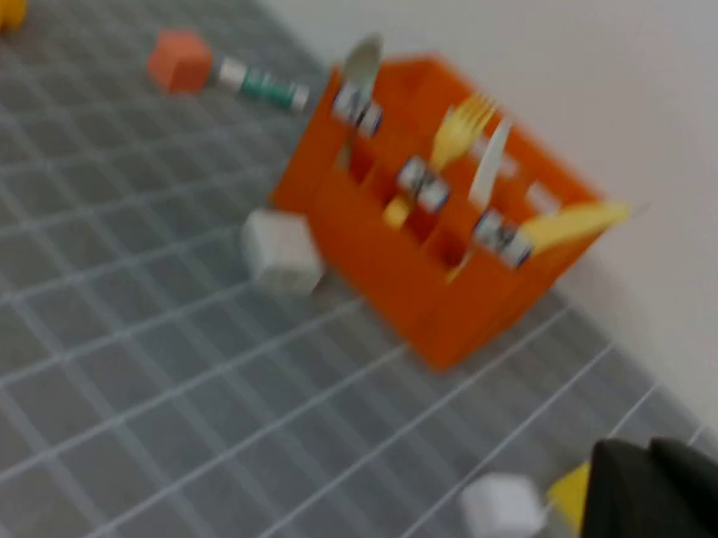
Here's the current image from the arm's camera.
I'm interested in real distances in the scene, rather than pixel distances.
- Any idea how far the point at x=79, y=460 is from the point at x=697, y=37? A rough figure will do.
- approximately 51 cm
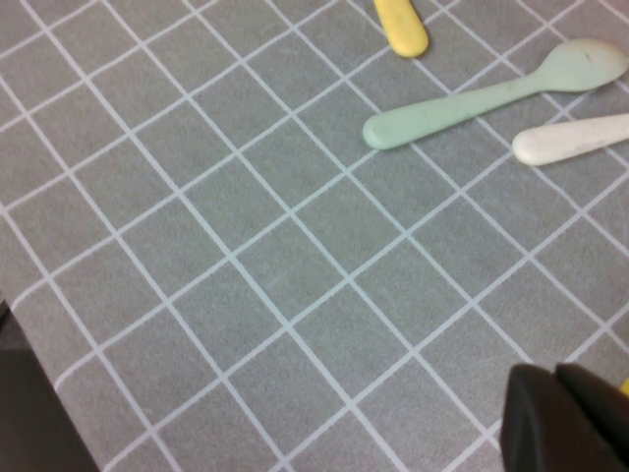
- Any idea how far the point at x=220, y=377 is from the point at x=385, y=22? A rough figure will do.
- approximately 23 cm
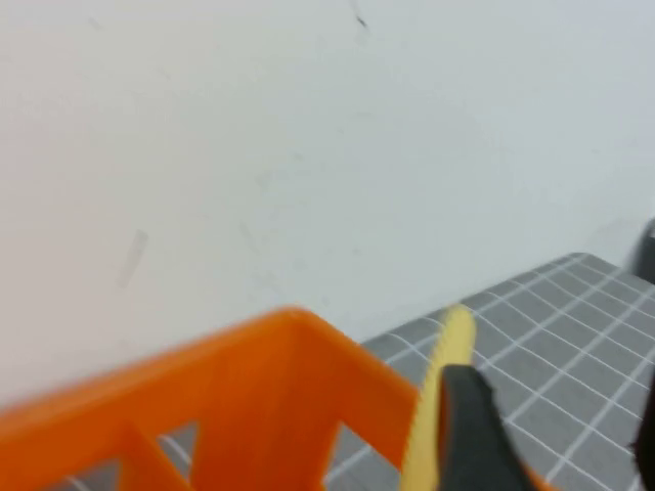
- Any idea how far the point at x=310, y=366 is from the point at x=389, y=451? A rough figure will do.
- approximately 4 cm
